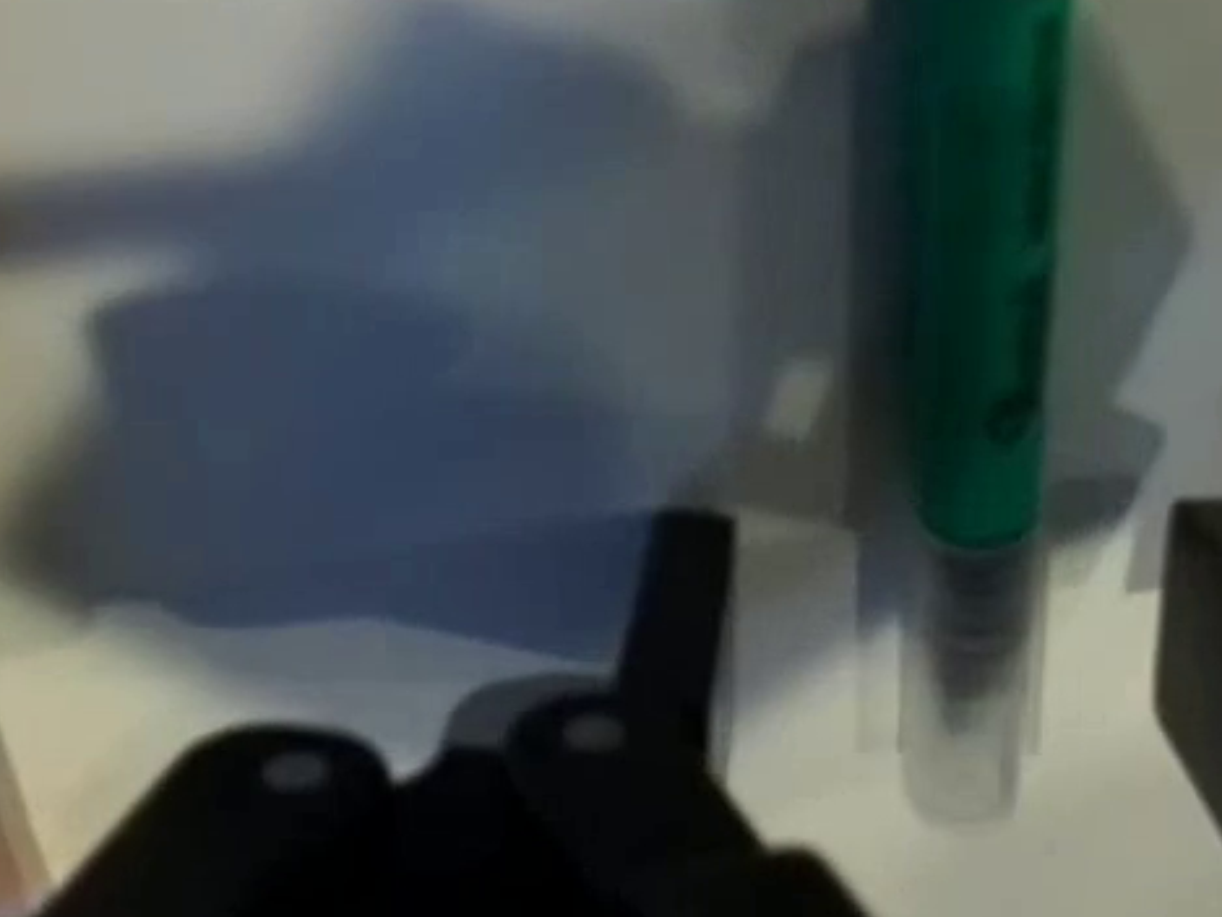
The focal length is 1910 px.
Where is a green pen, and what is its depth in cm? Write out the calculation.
Location: (1007, 277)
Edges: (904, 138), (1058, 141)
Apparent span = sqrt((1058 - 904)^2 + (141 - 138)^2) = 154 px
Actual span: about 1.1 cm
Depth = focal length * actual span / apparent span = 1910 * 1.1 / 154 = 13.6 cm
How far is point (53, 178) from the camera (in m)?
0.128
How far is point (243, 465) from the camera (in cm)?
14.9
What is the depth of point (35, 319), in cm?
13.6
